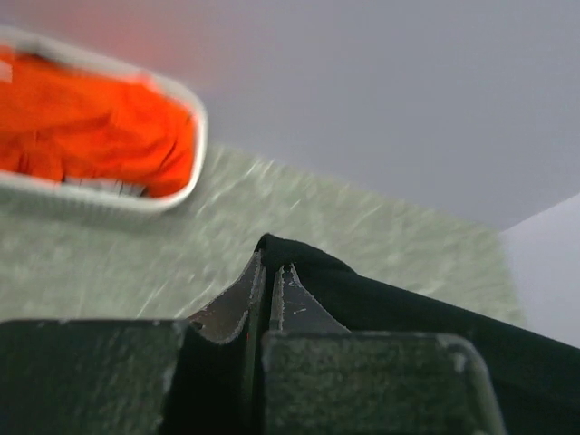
Depth difference? the point at 267,120 vs. the point at 533,29. I need it in inches. Digits only.
Answer:
6.1
Depth difference? the point at 215,170 vs. the point at 390,61. I need it in inches. Digits only.
Answer:
4.7
Depth difference? the point at 486,226 vs. the point at 181,81. I need it in inches. Digits only.
Answer:
14.7
the depth at the point at 26,69 in inches? Digits only.
Answer:
18.1
What is the direct line distance between the point at 486,226 and the point at 181,81 in inches? Digits only.
Answer:
32.8
what's the real distance the point at 267,120 to the point at 390,61
I need it in inches. Digits only.
Answer:
9.0
